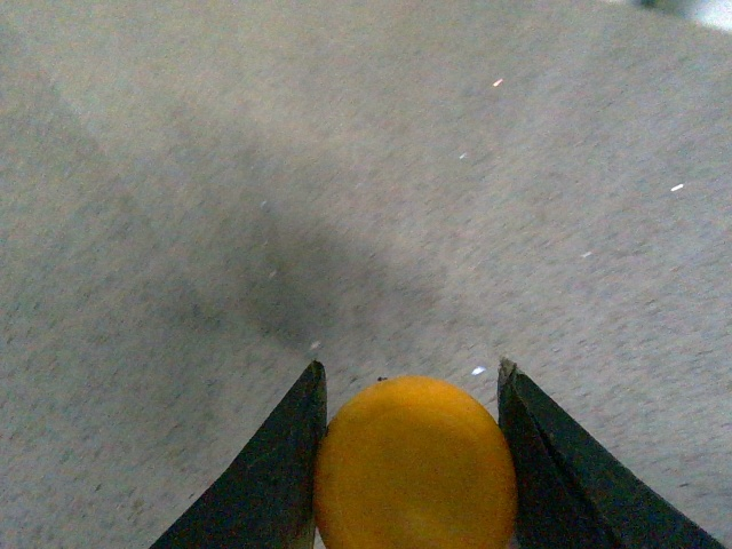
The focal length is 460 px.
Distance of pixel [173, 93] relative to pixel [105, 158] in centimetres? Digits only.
8.3

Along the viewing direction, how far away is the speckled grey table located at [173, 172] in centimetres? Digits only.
34.0

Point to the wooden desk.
no wooden desk visible

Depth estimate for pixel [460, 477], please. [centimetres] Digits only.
7.8

